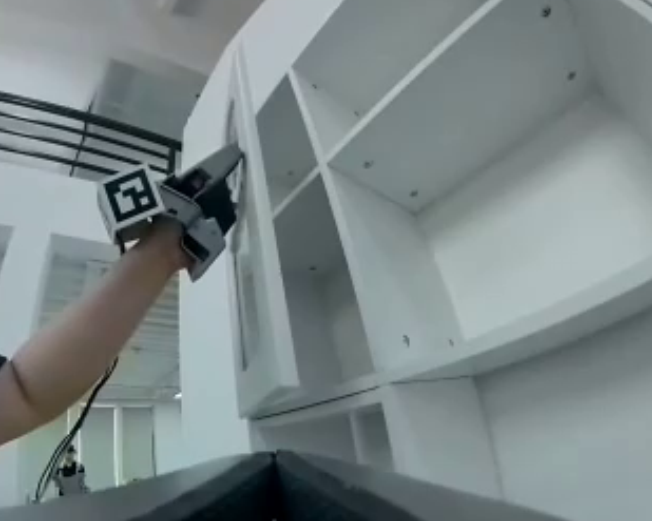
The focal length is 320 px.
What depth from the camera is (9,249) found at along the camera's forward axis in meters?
1.15

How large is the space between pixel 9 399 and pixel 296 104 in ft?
2.49

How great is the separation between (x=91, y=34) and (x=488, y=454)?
4.37m

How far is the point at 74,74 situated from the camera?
7.970 feet

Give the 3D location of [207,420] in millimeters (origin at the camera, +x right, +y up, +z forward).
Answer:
(-465, -645, 1121)

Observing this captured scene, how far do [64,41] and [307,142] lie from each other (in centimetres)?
367.3

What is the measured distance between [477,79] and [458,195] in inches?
8.51

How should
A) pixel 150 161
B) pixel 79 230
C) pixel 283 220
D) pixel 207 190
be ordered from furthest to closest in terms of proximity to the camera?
1. pixel 150 161
2. pixel 79 230
3. pixel 283 220
4. pixel 207 190

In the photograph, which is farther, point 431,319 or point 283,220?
point 283,220

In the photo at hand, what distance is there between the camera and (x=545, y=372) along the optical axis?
0.40 meters

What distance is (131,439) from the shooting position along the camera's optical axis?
4512 mm

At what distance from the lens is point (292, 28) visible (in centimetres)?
128.0

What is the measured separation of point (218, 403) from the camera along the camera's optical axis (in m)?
1.09

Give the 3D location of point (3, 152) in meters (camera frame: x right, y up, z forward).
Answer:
(-2.172, 0.838, 1.514)

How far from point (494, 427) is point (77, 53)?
4.29 metres

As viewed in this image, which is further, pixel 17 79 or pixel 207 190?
pixel 17 79

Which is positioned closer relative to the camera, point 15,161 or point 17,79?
point 15,161

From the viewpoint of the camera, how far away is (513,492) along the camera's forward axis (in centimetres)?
36.7

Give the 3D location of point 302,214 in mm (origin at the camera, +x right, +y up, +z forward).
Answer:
(-39, 81, 555)

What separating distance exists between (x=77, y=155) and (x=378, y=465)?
265.5 centimetres

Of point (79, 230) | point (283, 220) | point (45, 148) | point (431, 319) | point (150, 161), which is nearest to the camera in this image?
point (431, 319)

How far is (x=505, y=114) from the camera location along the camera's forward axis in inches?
17.64

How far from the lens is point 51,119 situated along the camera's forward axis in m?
1.91
